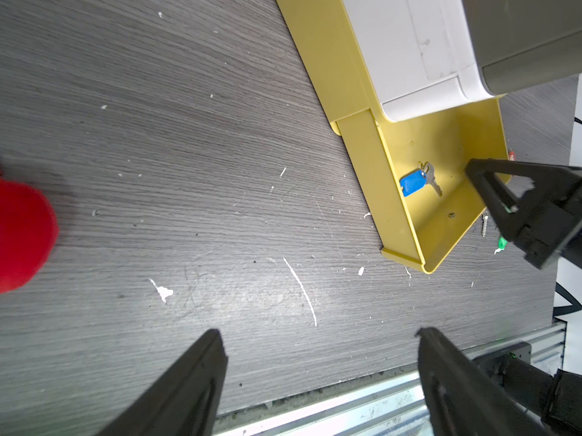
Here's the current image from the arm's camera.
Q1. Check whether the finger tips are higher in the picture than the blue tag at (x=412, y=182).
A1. No.

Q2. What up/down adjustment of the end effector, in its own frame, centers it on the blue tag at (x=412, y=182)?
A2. It's 0.04 m down in the gripper's frame.

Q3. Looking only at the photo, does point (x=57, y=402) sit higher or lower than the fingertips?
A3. In the photo, point (x=57, y=402) appears lower than the fingertips.

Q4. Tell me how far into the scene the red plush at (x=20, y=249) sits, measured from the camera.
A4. 0.13 m.

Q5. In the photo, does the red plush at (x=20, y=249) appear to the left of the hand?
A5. Yes.

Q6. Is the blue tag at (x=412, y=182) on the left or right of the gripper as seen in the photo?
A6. That's right.

